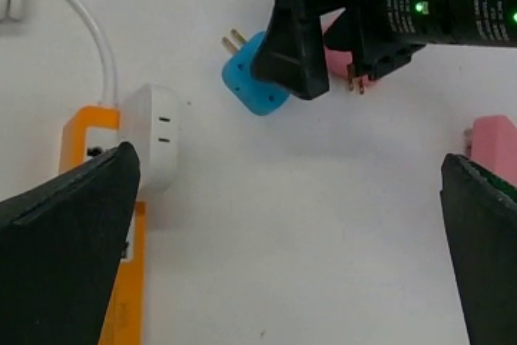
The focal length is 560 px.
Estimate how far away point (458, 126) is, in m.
0.610
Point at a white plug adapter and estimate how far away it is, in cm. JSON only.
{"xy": [151, 108], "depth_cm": 32.2}
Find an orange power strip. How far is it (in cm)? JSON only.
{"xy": [90, 132], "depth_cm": 35.2}
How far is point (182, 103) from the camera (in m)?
0.431
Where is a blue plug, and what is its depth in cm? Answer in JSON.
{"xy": [259, 96], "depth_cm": 45.4}
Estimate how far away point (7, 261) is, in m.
0.087
